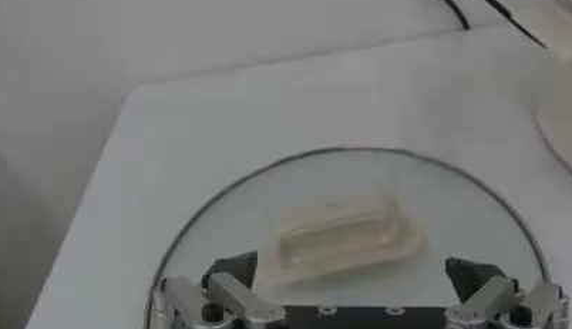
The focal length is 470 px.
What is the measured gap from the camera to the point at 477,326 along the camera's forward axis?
0.146 metres

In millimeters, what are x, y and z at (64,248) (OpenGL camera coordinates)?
(-187, -71, -418)

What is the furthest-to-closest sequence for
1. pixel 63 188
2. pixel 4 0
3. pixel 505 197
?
1. pixel 63 188
2. pixel 4 0
3. pixel 505 197

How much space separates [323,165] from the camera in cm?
42.3

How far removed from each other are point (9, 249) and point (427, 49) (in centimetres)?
71.0

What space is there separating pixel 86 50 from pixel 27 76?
84 millimetres

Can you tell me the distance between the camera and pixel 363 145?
1.452 ft

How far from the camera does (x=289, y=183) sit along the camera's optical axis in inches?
16.36

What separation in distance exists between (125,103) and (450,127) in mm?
388

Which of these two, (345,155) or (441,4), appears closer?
(345,155)

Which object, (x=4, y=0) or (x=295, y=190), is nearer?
(x=295, y=190)

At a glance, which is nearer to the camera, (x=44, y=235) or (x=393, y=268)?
(x=393, y=268)

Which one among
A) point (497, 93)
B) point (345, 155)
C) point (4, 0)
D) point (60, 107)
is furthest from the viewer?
point (60, 107)

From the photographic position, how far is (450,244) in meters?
0.337

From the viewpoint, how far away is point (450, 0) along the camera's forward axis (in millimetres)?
560

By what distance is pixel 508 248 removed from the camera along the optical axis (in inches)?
12.84

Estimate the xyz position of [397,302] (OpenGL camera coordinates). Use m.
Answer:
(0.076, -0.093, -0.313)

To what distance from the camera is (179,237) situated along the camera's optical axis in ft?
1.306

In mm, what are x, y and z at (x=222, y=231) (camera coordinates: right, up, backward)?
(-50, -54, -390)

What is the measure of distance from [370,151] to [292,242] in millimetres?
154

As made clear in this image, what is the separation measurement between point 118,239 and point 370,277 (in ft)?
0.717

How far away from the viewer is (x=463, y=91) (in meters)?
0.482

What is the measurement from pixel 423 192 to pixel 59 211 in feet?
1.916
